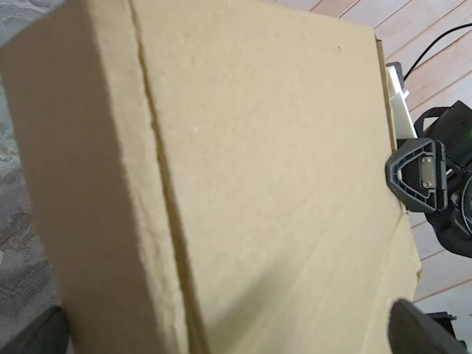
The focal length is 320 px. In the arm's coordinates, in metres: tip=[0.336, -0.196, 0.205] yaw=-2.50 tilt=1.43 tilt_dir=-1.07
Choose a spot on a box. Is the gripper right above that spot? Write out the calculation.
Box: at (250, 187)
Going straight down, the gripper lands at: (224, 322)
Offset right in the image ~ -0.011 m (as if seen from straight overhead; perspective puts the point's pixel right of the landing spot)
Offset up in the image ~ 0.025 m
Image right, in the arm's axes = (cos(yaw), sin(yaw)) = (cos(-2.50), sin(-2.50)) = (-0.801, -0.598)
Image up, in the arm's axes = (-sin(yaw), cos(yaw)) = (0.598, -0.801)
Move = offset right * image right + offset up * image up = -0.011 * (-0.801, -0.598) + 0.025 * (0.598, -0.801) = (0.024, -0.013) m
New position = tip + move = (0.336, -0.196) + (0.024, -0.013) = (0.360, -0.209) m
Length of the move = sqrt(0.024**2 + (-0.013)**2) = 0.027 m
Lined up (within 0.02 m)? 0.027 >= 0.02, so no
